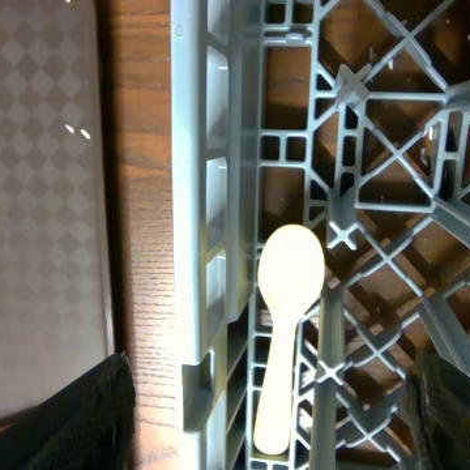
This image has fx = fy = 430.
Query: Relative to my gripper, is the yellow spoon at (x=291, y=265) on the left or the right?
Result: Right.
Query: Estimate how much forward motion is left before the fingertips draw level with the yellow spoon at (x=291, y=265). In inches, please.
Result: 4.4 in.
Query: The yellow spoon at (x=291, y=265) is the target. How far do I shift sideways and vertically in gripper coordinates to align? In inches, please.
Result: 0.5 in to the right and 1.2 in down.
